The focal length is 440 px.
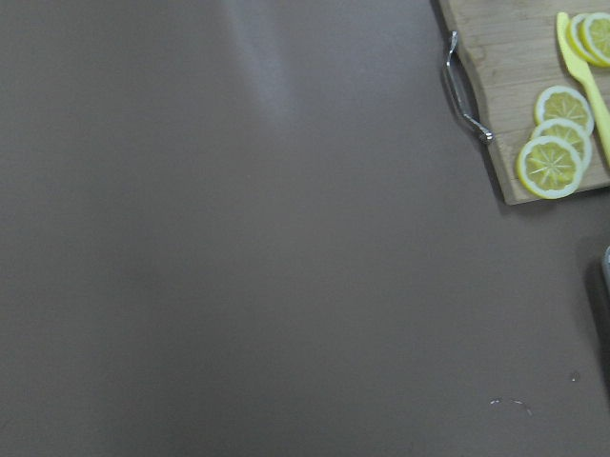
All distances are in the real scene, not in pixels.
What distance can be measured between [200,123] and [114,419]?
25.1 centimetres

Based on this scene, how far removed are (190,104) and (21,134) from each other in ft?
0.47

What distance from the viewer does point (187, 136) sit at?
39.0cm

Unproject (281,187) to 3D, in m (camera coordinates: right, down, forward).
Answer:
(-0.021, -0.039, 0.388)

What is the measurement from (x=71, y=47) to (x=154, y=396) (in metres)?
0.31

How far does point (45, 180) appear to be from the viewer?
1.213 ft

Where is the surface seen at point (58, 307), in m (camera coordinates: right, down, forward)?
(-0.195, 0.061, 0.349)

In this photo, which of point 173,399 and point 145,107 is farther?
point 145,107

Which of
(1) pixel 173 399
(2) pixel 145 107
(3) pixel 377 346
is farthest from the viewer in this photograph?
(2) pixel 145 107

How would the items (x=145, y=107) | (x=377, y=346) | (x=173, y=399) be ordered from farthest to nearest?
(x=145, y=107), (x=377, y=346), (x=173, y=399)

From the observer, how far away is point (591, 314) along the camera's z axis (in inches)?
15.43

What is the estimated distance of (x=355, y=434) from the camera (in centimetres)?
35.1

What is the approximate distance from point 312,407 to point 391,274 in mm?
127

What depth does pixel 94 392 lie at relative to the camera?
0.34 meters

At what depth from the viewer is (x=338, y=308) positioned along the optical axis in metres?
0.37

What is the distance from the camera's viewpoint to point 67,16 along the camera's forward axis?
0.40m

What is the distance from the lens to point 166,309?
357 mm

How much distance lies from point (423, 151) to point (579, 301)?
0.631ft

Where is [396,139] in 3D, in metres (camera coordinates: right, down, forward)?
(0.084, -0.085, 0.409)

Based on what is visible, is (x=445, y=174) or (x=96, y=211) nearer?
(x=96, y=211)

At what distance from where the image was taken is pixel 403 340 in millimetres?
371

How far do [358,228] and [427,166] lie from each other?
0.292ft

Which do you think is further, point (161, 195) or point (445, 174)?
point (445, 174)
